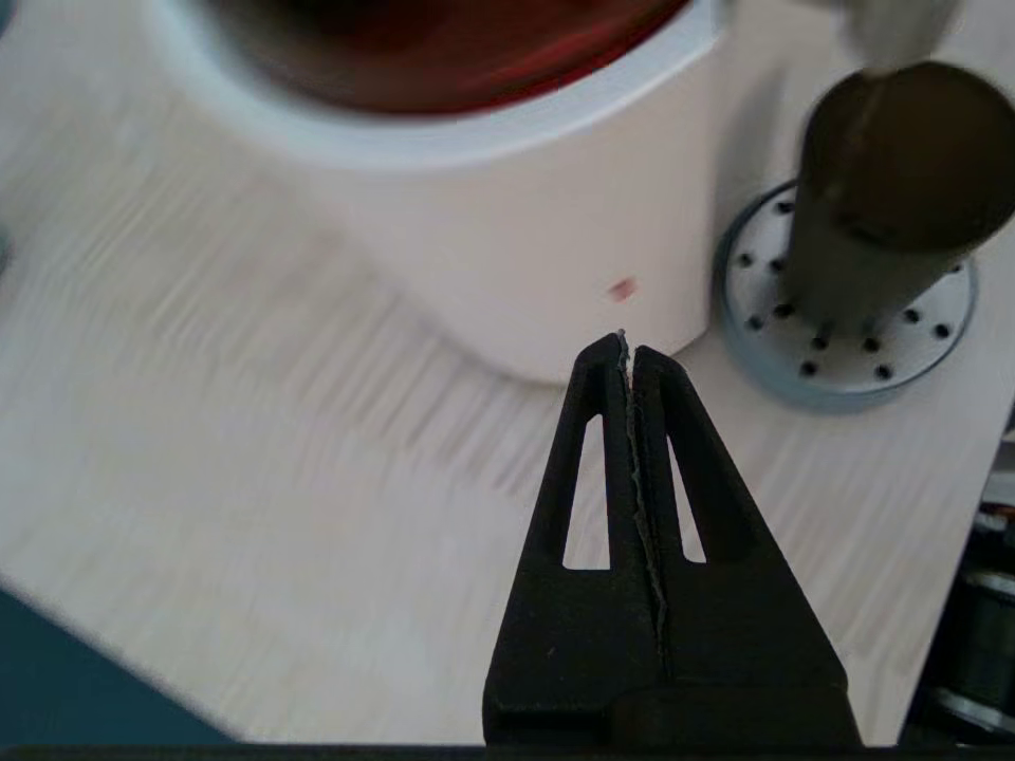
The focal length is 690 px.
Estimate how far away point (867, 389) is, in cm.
33.3
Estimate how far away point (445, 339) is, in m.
0.434
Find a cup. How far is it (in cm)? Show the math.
Pixel: (897, 201)
Opposite edges: (888, 315), (935, 62)
Apparent size = sqrt((935 - 888)**2 + (315 - 62)**2) = 257 px
Real size ~ 10.0 cm
Distance from the camera = focal length * real size / apparent size = 690 * 10.0 / 257 = 26.8 cm
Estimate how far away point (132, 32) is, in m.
0.553
